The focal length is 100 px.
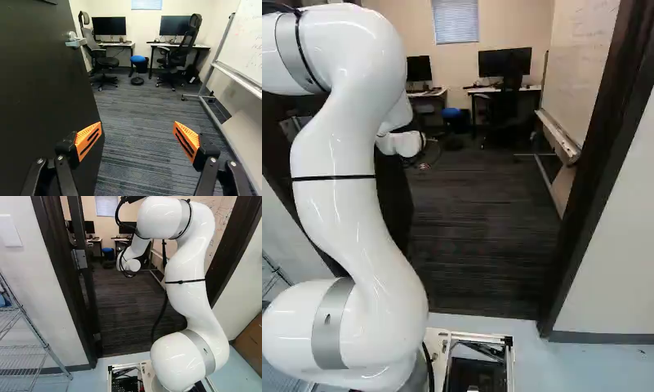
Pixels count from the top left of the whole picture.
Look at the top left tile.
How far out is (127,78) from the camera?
254.2 cm

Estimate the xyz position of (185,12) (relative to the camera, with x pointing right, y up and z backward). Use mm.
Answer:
(1151, 2036, -2159)

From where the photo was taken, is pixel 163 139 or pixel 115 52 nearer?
pixel 163 139

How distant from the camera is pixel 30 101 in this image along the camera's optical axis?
28.6 cm

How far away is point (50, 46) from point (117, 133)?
3.419 feet

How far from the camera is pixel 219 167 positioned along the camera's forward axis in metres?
0.097

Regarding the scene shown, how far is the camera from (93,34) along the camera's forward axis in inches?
99.60

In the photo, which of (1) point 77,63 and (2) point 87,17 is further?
(2) point 87,17

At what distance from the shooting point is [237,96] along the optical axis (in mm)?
1266

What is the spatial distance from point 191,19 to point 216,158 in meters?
2.071

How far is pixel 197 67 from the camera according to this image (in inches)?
97.76

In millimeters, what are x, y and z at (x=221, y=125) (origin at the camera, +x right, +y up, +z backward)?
(1071, -296, -1186)

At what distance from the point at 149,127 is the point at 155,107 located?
1.492 ft

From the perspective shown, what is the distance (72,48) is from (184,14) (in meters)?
2.801

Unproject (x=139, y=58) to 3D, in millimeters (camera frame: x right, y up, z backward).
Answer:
(83, 856, -1904)

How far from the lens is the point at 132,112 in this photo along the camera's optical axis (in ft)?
4.977

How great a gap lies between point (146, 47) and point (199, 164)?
302.7 cm

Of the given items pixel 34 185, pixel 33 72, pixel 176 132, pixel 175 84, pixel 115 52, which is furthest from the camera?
pixel 115 52

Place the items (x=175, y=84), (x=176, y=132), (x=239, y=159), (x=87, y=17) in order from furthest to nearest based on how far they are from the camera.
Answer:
(x=175, y=84) → (x=87, y=17) → (x=239, y=159) → (x=176, y=132)

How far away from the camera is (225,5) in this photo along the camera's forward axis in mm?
1630

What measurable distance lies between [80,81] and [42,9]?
34.4 cm

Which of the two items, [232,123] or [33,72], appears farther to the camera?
[232,123]
